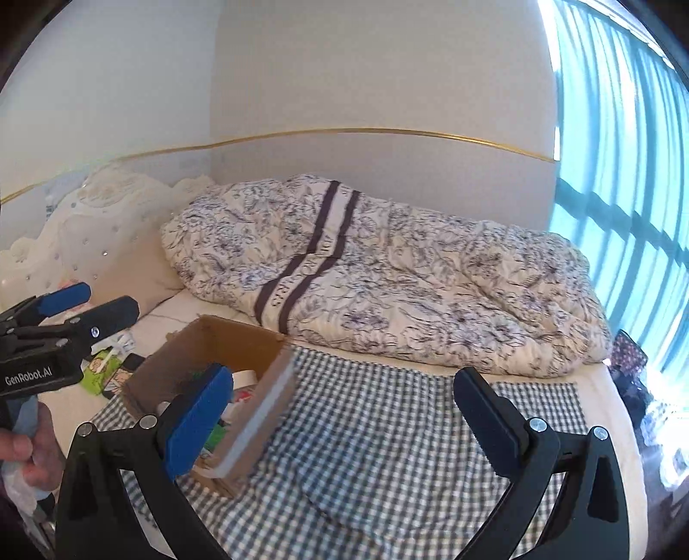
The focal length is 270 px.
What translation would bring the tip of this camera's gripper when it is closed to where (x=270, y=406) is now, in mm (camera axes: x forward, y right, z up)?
(256, -118, -151)

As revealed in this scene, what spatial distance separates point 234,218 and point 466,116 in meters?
1.102

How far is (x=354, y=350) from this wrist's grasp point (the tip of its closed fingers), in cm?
51.7

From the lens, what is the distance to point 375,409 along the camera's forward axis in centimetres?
48.4

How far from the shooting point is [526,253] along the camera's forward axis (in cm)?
68.4

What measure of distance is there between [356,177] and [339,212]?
0.403 meters

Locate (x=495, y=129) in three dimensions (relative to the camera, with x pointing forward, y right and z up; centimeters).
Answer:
(91.1, 69.3, 73.7)

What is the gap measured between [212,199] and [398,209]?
769mm

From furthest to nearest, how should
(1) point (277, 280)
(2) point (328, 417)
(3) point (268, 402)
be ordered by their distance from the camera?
(1) point (277, 280), (2) point (328, 417), (3) point (268, 402)

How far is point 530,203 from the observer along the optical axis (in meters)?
0.990

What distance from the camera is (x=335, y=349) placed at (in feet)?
2.131

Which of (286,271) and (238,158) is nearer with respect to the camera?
(286,271)

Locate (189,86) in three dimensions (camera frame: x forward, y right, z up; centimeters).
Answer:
(111.5, -99.7, 131.1)

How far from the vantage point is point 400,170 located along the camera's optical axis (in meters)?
1.156

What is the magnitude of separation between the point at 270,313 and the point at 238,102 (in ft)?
4.681

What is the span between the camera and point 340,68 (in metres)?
1.020

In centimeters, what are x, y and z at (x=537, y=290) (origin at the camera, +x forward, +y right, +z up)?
(61.8, 55.5, -0.2)

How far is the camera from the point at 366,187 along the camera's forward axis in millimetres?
1244

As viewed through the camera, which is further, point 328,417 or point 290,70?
point 290,70

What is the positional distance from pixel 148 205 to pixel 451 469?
158.9cm

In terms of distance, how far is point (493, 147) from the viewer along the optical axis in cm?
95.2

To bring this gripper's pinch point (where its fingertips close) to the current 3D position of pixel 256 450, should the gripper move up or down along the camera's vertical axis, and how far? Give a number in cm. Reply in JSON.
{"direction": "down", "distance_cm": 21.3}

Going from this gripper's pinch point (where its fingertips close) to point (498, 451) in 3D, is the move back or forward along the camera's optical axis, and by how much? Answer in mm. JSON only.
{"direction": "back", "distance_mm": 61}

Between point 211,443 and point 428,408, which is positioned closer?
point 211,443

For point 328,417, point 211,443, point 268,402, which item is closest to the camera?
point 211,443

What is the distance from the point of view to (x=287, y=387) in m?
0.450

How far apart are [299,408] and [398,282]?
482mm
